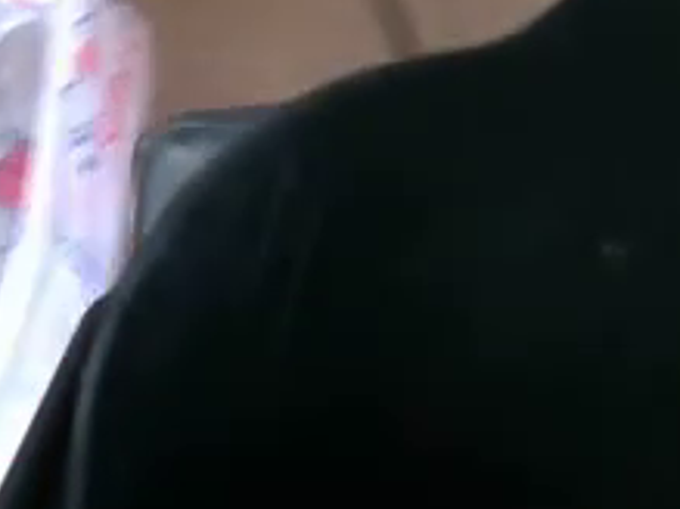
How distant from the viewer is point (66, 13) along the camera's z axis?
33.3 centimetres

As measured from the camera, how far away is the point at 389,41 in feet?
1.26

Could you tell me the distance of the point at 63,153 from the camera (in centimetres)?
31.7

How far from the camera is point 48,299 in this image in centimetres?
31.1

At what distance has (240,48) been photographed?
0.40 metres

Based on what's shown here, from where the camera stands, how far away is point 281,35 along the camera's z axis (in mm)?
401

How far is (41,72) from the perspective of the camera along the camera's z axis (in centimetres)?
40.0

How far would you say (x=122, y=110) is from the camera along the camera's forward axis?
0.35 metres

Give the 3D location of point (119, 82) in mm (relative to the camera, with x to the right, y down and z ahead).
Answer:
(-75, -58, 345)

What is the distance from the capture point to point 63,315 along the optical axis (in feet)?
1.04
